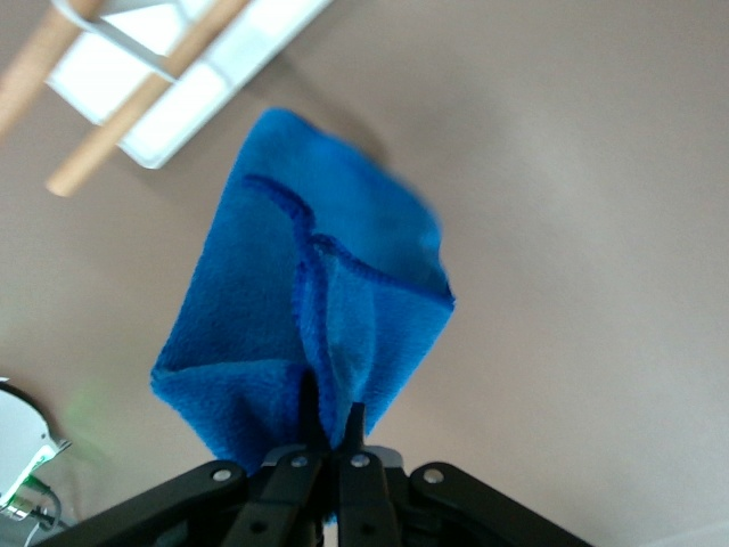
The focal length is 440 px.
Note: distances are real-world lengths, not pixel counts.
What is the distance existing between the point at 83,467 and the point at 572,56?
0.80 meters

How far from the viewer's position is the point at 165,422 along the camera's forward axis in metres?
0.59

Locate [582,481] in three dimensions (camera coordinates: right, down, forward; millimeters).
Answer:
(342, 323, 697)

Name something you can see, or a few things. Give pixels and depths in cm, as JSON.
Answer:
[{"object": "towel", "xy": [309, 309], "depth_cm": 19.4}]

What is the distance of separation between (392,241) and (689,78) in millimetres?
302

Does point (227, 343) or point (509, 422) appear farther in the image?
point (509, 422)

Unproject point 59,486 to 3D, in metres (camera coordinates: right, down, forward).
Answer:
(-0.478, 0.322, 0.679)

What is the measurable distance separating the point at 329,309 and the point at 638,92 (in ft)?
1.10

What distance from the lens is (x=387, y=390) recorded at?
22.2 centimetres

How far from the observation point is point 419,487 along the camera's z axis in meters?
0.11

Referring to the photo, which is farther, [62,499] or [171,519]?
[62,499]

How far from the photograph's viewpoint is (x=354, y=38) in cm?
33.5

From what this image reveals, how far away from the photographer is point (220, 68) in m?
0.34

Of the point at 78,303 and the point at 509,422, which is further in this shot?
the point at 509,422

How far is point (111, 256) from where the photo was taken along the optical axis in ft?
1.46

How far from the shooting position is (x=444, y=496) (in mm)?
102

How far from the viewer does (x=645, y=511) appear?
0.76 metres

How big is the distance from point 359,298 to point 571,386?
0.46m
